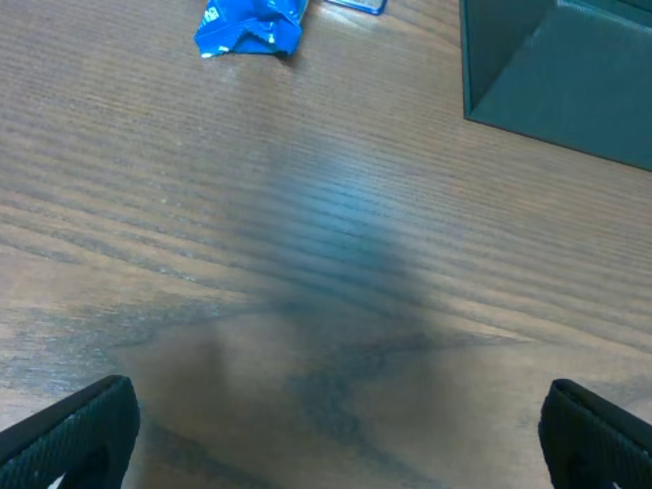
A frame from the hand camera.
Pixel <287, 344> has a depth from the camera of 178 millimetres.
The distance between the camera and pixel <78, 447> comes out to 76 millimetres.
The camera sees pixel <144, 238> at a depth of 183 millimetres.
Pixel <427, 412> is at a depth of 178 millimetres.
Relative to the camera, pixel <46, 459> sits at a depth of 69 millimetres.
As the crow flies, pixel <78, 245> to pixel <144, 238> is 25 millimetres.
Pixel <151, 294> appears at a camera distance of 174 millimetres.
